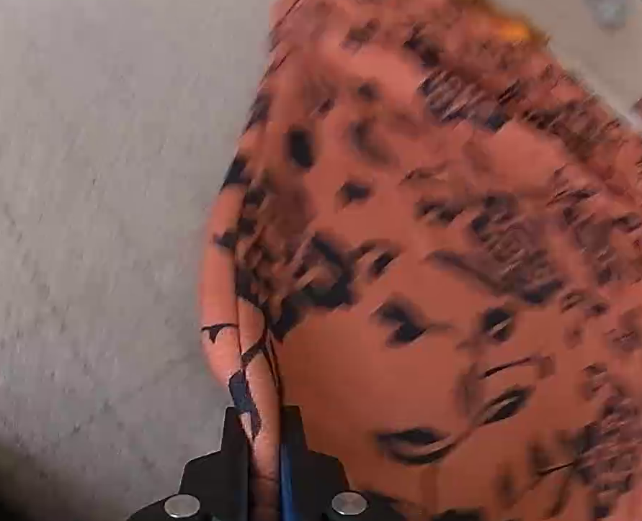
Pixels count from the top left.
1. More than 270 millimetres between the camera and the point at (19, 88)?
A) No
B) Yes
A
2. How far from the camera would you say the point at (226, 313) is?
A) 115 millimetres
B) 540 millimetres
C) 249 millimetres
A
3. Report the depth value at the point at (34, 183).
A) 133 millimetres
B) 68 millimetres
A
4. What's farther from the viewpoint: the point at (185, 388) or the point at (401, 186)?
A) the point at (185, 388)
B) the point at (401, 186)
B
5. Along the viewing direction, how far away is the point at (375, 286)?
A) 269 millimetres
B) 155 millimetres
B
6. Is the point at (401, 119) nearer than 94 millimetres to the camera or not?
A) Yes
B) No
B
